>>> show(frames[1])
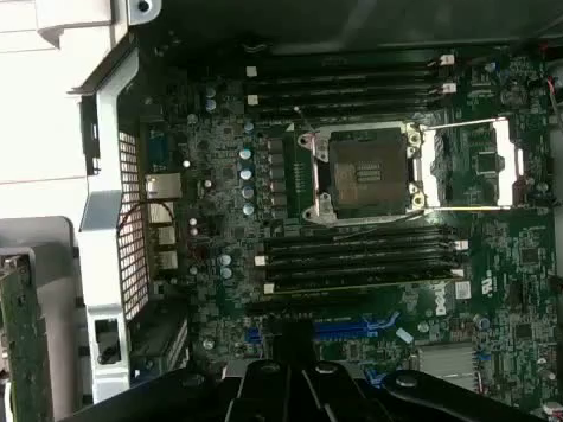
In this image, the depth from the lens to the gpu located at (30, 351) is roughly twelve inches.
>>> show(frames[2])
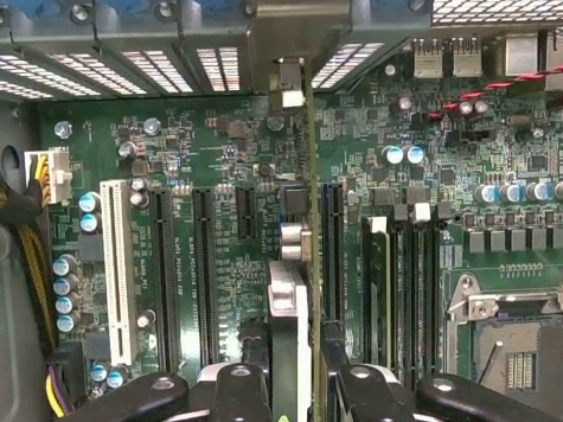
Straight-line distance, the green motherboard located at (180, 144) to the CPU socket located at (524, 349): eight inches.
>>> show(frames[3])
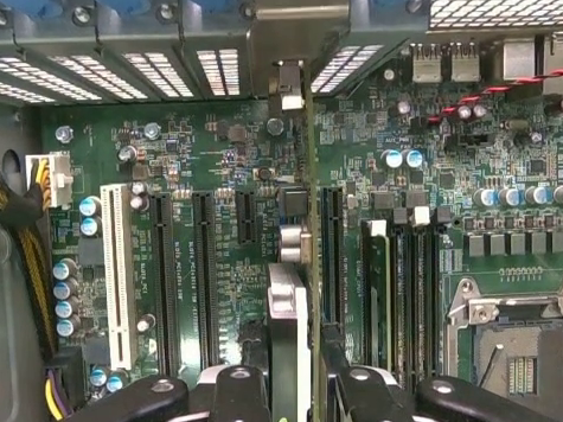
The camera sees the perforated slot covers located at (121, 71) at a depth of six inches.
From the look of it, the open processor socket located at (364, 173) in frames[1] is fourteen inches from the camera.
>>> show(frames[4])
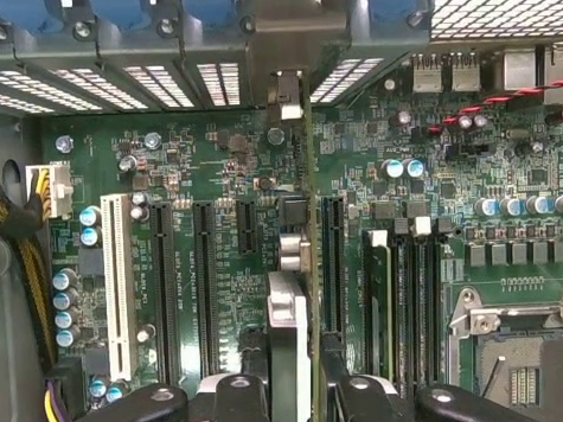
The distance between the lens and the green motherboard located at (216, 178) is nine inches.
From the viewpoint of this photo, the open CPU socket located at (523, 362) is nine inches away.
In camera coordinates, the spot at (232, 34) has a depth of four inches.
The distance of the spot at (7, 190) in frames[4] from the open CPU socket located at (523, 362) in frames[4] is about ten inches.
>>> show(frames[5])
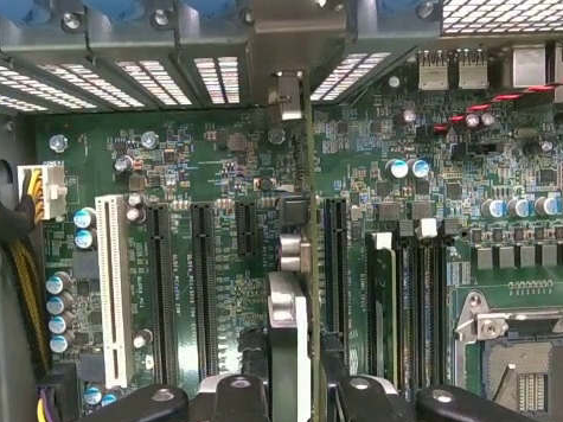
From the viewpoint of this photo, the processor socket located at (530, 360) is nine inches away.
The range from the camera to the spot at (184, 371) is nine inches.
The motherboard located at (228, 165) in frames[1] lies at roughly fourteen inches from the camera.
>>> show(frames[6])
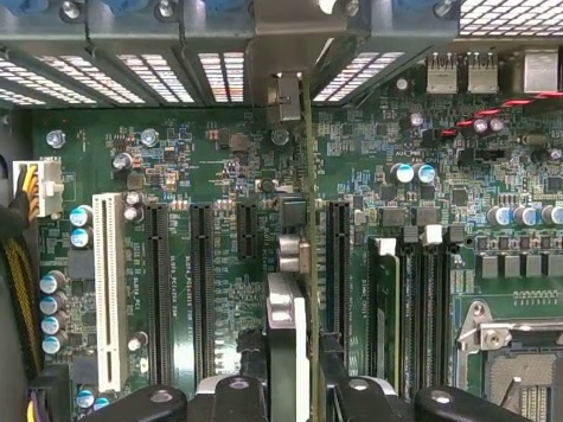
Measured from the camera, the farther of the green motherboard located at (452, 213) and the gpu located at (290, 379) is the green motherboard.
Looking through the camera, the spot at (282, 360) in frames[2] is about five inches away.
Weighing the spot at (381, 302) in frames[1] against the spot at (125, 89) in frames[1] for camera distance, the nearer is the spot at (125, 89) in frames[1].
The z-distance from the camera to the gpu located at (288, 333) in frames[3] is five inches.
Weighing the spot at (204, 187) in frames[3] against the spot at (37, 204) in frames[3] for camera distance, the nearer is the spot at (37, 204) in frames[3].
